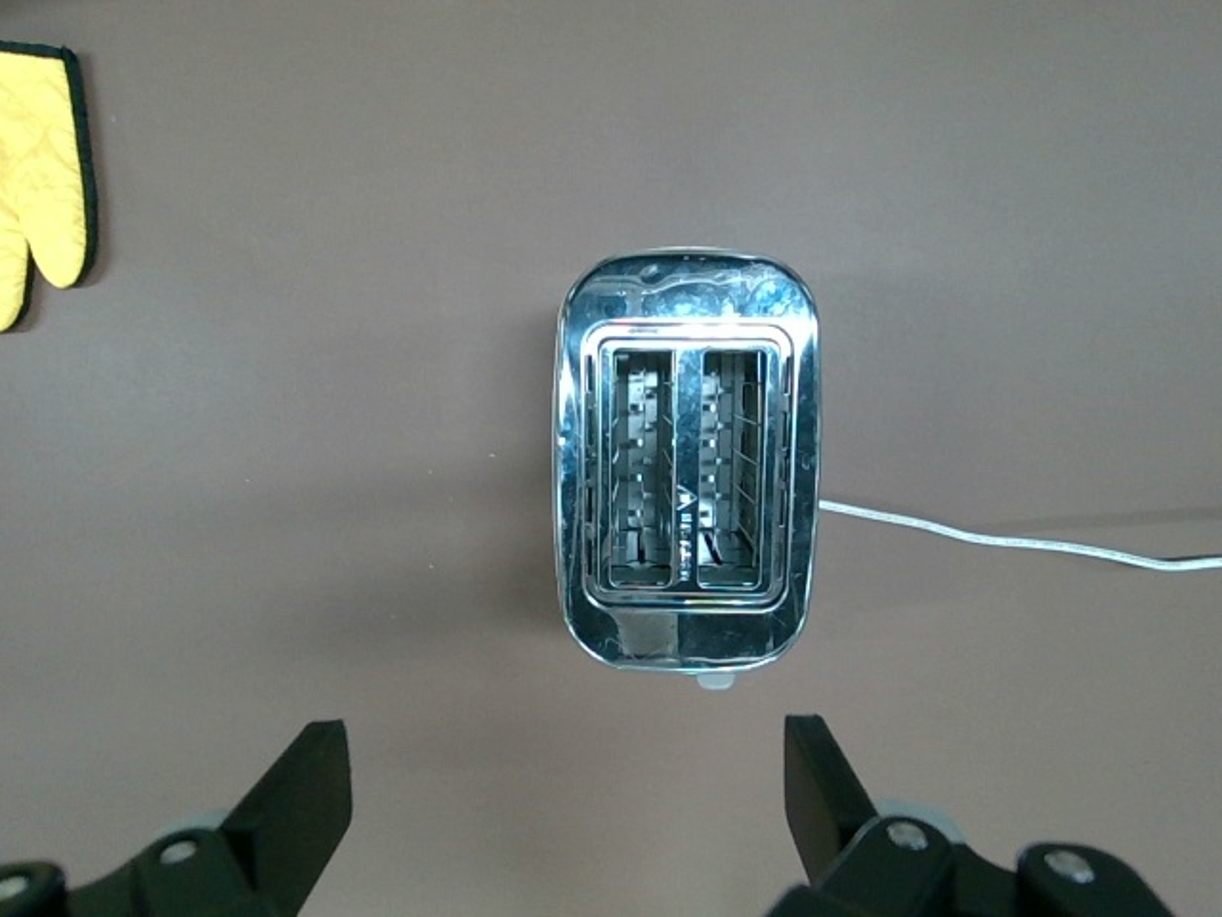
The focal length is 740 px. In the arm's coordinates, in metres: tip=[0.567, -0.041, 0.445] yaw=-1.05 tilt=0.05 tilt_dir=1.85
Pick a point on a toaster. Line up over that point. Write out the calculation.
Toaster: pixel (692, 461)
Spot straight below the gripper: (616, 510)
Gap right in the picture ≈ 0.044 m
Gap up in the picture ≈ 0.032 m
Picture right, in the arm's axes = (cos(yaw), sin(yaw)) = (cos(-1.05), sin(-1.05)) = (0.498, -0.867)
Picture up, in the arm's axes = (-sin(yaw), cos(yaw)) = (0.867, 0.498)
Move = gap right × picture right + gap up × picture up = 0.044 × (0.498, -0.867) + 0.032 × (0.867, 0.498) = (0.050, -0.022) m
Target = tip + move = (0.567, -0.041) + (0.050, -0.022) = (0.617, -0.063) m
Length of the move = √(0.050² + (-0.022)²) = 0.055 m
Already lined up (within 0.02 m)? 0.055 ≥ 0.02, so no
